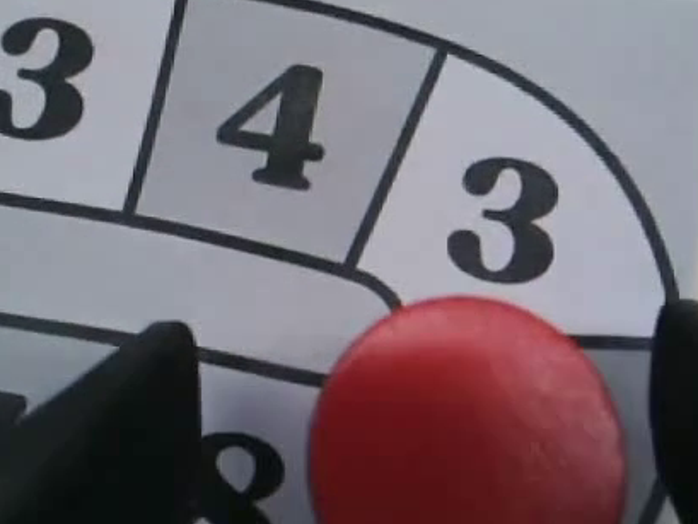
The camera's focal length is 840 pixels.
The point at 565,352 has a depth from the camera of 9.2 cm.
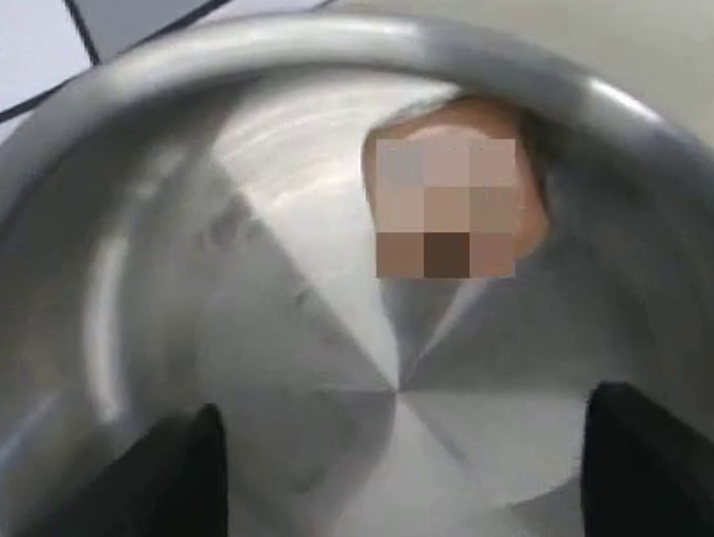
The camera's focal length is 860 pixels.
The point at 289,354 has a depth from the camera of 20.3 cm.
